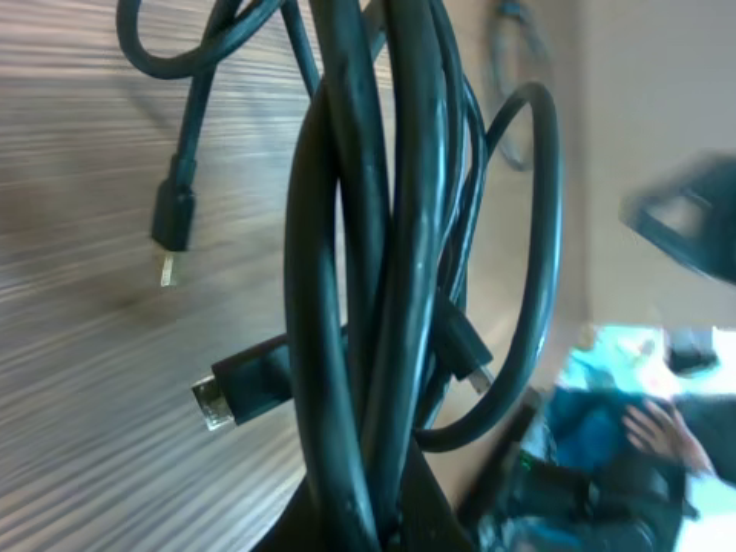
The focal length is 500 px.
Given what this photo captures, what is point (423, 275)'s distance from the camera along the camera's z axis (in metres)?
0.062

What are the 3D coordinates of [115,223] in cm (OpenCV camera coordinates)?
(-8.9, -1.9, 17.5)

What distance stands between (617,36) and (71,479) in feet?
2.959

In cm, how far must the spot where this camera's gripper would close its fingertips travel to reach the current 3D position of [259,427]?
15.2

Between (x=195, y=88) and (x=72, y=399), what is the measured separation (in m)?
0.121

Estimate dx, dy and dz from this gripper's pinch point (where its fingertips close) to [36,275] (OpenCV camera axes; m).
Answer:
(-0.104, -0.034, 0.060)

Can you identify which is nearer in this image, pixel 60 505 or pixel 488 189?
pixel 60 505

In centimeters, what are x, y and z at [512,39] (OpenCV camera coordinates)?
(15.1, -24.7, 51.4)

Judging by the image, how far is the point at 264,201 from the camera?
23.4cm

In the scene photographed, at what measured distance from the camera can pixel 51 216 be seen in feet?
0.518

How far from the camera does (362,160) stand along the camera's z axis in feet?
0.205

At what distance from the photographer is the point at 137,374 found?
183 millimetres

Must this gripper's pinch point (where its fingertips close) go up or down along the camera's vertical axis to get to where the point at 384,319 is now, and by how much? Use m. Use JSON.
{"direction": "up", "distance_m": 0.029}

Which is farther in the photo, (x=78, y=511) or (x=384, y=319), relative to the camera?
(x=78, y=511)

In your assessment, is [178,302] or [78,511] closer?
[78,511]

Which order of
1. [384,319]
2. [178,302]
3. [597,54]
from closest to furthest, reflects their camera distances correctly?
[384,319] < [178,302] < [597,54]

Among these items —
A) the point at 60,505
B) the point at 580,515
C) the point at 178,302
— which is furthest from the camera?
the point at 580,515

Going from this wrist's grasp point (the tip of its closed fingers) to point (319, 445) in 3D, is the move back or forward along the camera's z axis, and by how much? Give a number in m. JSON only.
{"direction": "back", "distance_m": 0.039}

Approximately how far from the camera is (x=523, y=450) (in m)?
0.491

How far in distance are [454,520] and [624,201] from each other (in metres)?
0.900

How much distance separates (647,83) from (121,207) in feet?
2.764

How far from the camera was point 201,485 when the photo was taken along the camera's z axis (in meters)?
0.207

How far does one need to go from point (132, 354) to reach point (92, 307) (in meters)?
0.023

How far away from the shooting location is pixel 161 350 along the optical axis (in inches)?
7.53

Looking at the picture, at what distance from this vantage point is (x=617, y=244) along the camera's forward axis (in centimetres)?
86.6

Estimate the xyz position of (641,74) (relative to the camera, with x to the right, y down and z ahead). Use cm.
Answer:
(43.1, -31.7, 77.2)

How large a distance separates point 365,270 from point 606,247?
0.919 m
